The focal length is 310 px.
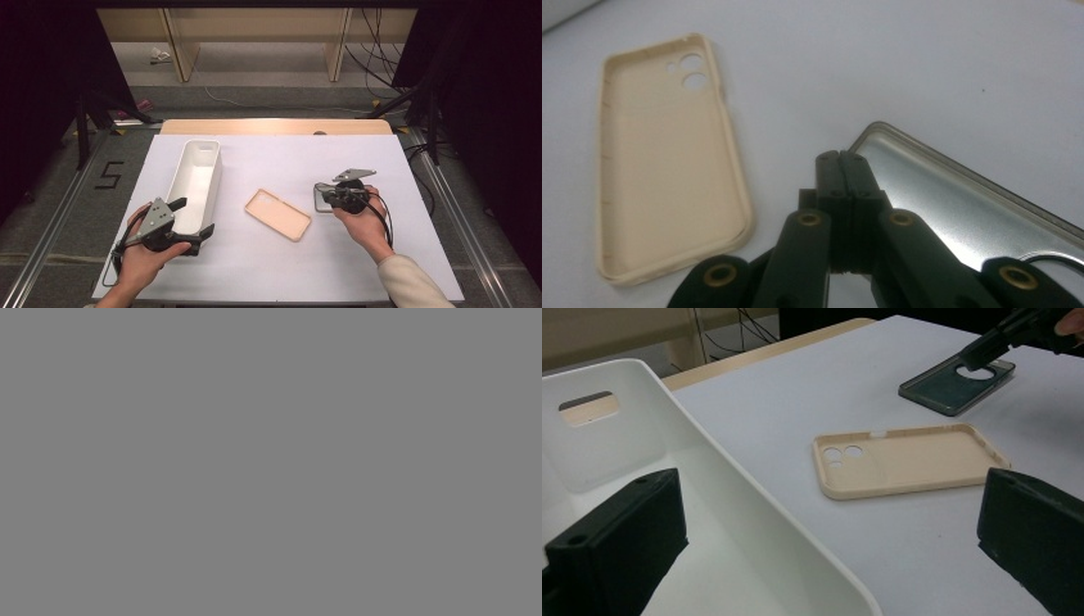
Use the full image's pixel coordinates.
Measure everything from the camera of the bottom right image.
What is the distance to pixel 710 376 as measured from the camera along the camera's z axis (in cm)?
49.2

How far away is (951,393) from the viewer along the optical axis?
38.4cm

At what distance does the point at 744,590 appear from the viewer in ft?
0.641

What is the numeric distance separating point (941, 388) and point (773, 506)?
33.6cm

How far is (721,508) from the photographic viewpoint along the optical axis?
0.206 meters

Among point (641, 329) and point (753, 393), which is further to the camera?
point (641, 329)

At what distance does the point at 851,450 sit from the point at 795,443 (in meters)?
0.057

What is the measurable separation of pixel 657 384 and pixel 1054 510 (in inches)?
9.07

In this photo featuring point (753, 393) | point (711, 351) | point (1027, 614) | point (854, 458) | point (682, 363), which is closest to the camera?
point (1027, 614)

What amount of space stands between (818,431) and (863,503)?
0.356 ft

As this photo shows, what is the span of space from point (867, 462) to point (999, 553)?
0.211 metres

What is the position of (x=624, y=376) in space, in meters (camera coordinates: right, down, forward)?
(-0.154, -0.070, 0.248)

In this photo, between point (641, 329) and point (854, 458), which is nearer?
point (854, 458)

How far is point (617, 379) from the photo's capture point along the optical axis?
0.247 meters

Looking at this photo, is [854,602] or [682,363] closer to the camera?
[854,602]

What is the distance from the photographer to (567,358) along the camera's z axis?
4.383 feet

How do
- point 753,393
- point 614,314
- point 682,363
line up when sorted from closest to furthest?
point 753,393
point 614,314
point 682,363

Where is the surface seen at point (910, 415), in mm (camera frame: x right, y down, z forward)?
(112, -53, 360)

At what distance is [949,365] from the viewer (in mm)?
445

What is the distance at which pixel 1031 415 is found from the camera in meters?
0.362

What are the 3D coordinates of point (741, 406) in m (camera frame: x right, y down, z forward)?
(-0.087, -0.068, 0.375)

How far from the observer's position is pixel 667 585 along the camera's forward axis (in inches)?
7.76

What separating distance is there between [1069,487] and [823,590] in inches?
10.33
